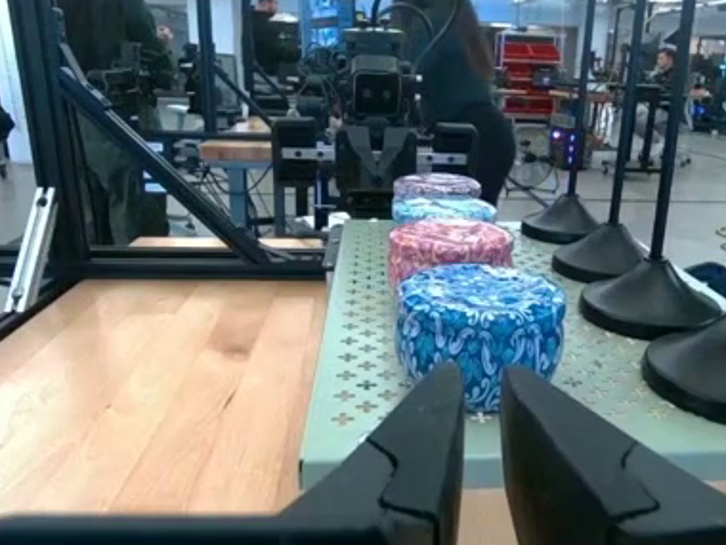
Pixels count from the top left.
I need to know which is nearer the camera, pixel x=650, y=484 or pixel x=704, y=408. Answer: pixel x=650, y=484
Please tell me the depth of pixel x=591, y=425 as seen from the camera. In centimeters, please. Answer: 8
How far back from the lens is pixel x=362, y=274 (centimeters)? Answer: 36
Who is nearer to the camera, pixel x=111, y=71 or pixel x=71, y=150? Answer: pixel x=71, y=150
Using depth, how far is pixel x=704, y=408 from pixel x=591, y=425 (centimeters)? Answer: 16
